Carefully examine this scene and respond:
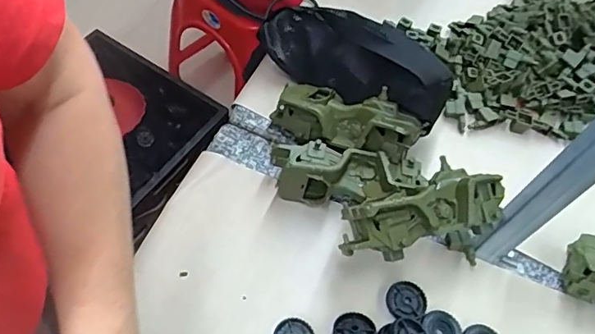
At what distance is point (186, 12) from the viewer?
1271mm

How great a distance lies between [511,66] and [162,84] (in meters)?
0.823

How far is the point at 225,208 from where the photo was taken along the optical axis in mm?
622

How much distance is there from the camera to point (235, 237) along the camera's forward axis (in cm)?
60.3

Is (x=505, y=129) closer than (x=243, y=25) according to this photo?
Yes

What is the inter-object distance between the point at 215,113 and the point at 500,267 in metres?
0.776

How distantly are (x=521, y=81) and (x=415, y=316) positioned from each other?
15.78 inches

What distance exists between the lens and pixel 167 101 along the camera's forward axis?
4.130 feet

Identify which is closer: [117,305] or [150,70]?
[117,305]

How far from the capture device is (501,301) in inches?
23.49

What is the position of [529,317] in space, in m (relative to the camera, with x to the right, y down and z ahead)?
(0.262, 0.171, 0.590)

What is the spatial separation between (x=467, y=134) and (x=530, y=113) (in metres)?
0.101

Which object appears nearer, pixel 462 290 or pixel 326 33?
pixel 462 290

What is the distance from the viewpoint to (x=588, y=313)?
0.612m

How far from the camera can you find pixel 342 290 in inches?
22.78

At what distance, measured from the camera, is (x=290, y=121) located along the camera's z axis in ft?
2.157

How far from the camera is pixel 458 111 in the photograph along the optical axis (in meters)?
0.736

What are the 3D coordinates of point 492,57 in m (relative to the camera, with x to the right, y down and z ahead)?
(0.293, -0.164, 0.780)

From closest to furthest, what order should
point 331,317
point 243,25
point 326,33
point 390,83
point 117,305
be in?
point 117,305 → point 331,317 → point 390,83 → point 326,33 → point 243,25

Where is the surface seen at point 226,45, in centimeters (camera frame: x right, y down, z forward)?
(-17.8, -30.1, 124.0)

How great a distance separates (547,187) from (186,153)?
804 millimetres

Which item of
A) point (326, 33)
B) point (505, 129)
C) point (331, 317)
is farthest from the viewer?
point (505, 129)

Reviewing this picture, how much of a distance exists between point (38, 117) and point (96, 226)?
0.263 ft
